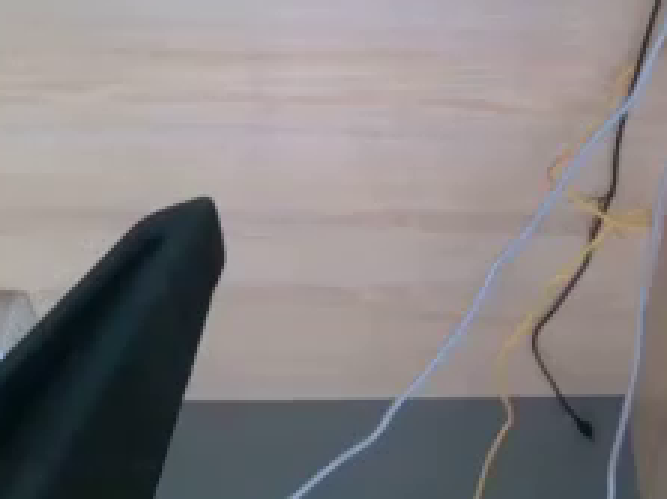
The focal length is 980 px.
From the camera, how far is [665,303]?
102.7 cm

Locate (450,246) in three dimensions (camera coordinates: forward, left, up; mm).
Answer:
(1094, -129, 1)

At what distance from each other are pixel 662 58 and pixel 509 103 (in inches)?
5.94

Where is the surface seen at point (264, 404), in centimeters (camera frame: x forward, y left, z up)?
(129.4, 8.0, -19.7)

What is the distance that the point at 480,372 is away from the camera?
1235mm

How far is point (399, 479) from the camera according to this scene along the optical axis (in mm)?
1202

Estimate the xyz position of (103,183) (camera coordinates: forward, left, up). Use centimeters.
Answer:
(108.5, 22.5, 6.5)

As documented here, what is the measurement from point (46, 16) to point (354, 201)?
330 mm

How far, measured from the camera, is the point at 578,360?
1.19 m

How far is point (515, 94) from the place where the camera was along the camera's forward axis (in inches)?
37.28

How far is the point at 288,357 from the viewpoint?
124.9cm

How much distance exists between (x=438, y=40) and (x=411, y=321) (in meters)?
0.38

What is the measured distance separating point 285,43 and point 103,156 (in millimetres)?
236

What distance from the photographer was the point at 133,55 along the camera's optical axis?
3.181 feet

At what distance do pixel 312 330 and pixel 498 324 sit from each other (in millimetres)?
218

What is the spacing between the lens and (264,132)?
101.3 centimetres

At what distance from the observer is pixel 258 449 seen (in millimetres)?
1252

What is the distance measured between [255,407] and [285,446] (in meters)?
0.07
